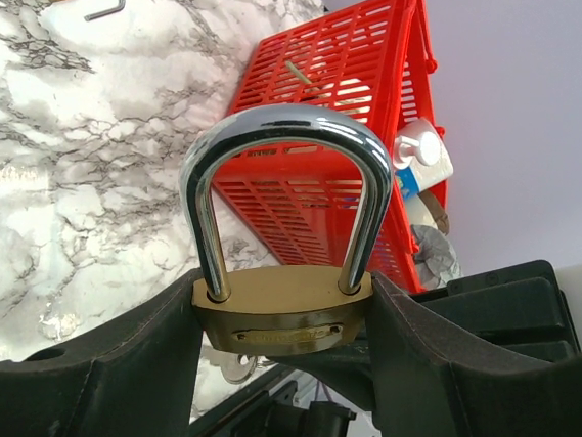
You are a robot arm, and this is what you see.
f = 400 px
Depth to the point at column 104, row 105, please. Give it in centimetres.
37.3
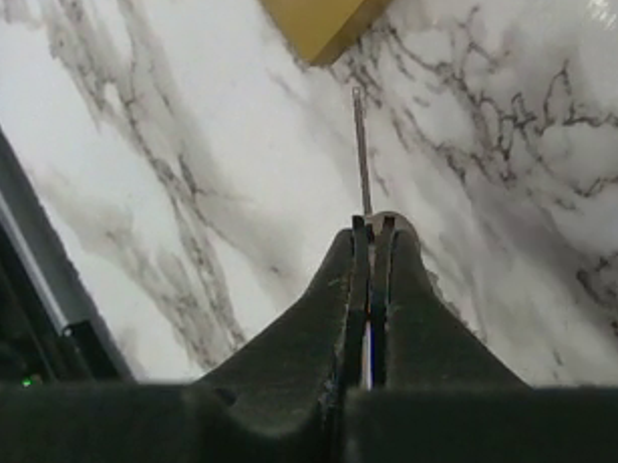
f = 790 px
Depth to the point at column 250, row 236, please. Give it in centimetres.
24.3
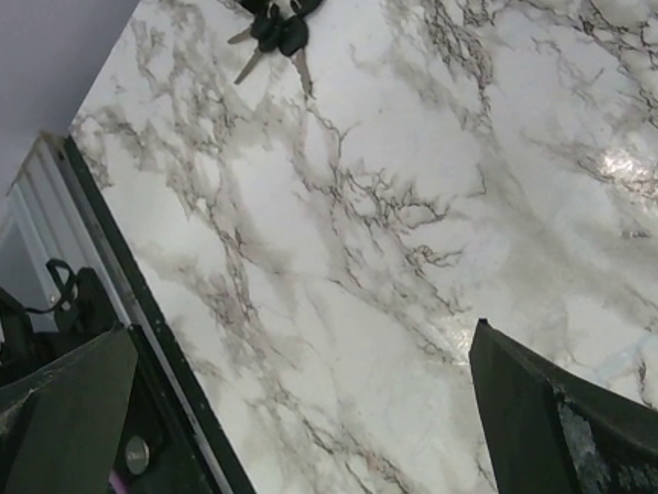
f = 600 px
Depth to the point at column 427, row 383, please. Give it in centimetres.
33.7
